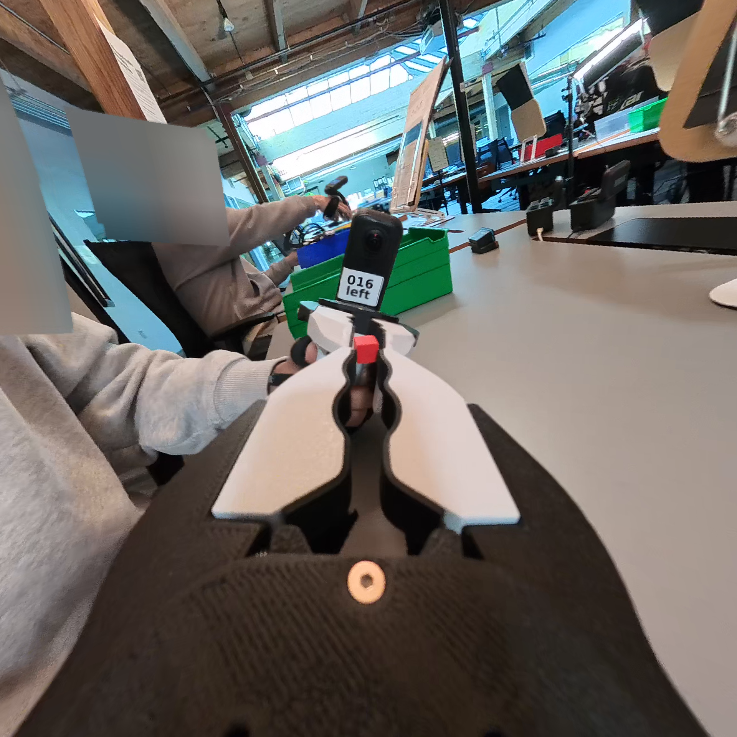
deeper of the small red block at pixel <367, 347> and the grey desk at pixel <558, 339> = grey desk
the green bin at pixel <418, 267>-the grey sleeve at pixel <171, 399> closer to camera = grey sleeve
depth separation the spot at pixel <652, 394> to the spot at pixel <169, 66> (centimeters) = 400.1
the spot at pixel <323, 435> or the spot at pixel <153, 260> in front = spot at pixel <323, 435>
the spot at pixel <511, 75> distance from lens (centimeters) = 210.2
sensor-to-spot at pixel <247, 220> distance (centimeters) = 98.8
